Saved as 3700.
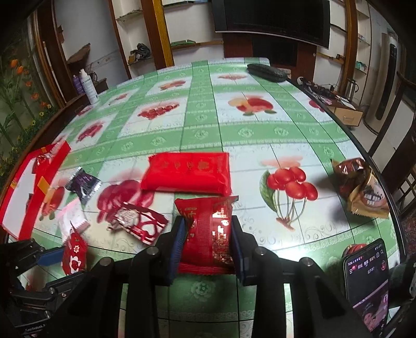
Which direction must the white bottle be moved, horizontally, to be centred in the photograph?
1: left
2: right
2

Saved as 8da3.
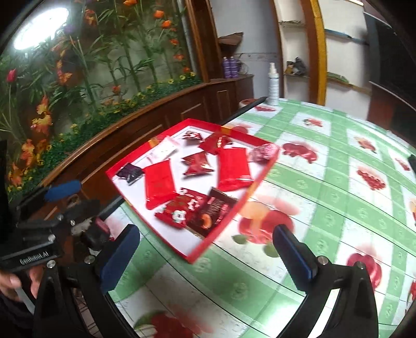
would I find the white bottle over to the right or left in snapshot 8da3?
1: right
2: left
1

